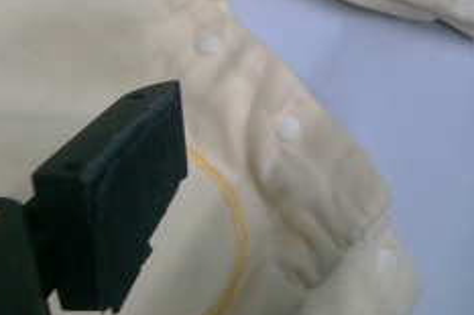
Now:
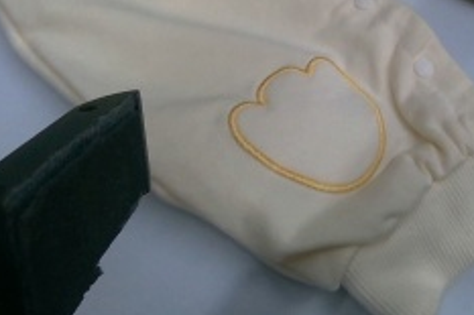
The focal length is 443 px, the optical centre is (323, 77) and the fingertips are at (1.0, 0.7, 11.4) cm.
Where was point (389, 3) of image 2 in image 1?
[240, 41]
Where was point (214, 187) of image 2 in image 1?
out of view
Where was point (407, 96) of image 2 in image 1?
[271, 172]
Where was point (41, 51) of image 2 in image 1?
out of view
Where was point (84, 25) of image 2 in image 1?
out of view
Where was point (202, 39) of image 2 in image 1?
out of view
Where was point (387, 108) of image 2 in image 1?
[247, 189]
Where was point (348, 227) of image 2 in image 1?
out of view
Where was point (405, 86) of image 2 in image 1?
[267, 158]
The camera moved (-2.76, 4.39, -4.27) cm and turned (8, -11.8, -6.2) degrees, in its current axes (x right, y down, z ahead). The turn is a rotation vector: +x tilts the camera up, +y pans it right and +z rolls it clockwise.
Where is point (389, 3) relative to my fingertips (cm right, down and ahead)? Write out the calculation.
Same point in image 1: (240, 41)
Lens distortion: small
With the camera's turn undone = (240, 41) rotated by (-8, 11.8, 6.2) degrees = (333, 99)
Parallax in y = 99 - 3 = 96 px
Pixels from centre = 99 - 77 = 22 px
Depth = (focal length * move down - pixels from centre * move ahead) / parallax = (443 * 4.39 - 22 * (-4.27)) / 96 = (1944.77 - (-93.94)) / 96 = 2038.71 / 96 = 21.2 cm
Right of the camera = (x - centre x) * depth / focal length = (389 - 323) * 21.2 / 443 = 3.2 cm
Down from the camera = (y - centre y) * depth / focal length = (3 - 77) * 21.2 / 443 = -3.5 cm
From the fingertips = (right, down, depth) - fingertips = (3.2, -3.5, 21.2) - (1.0, 0.7, 11.4) = (2.2, -4.2, 9.8) cm
Between the fingers? no
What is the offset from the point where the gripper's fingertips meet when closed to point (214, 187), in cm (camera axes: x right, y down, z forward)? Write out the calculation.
Same point in image 1: out of view, so can't triangulate
Depth ~ 14.5 cm
Right of the camera = (x - centre x) * depth / focal length = (214 - 323) * 14.5 / 443 = -3.6 cm
Down from the camera = (y - centre y) * depth / focal length = (187 - 77) * 14.5 / 443 = 3.6 cm
From the fingertips = (right, down, depth) - fingertips = (-3.6, 3.6, 14.5) - (1.0, 0.7, 11.4) = (-4.6, 2.9, 3.1) cm
Between the fingers? no
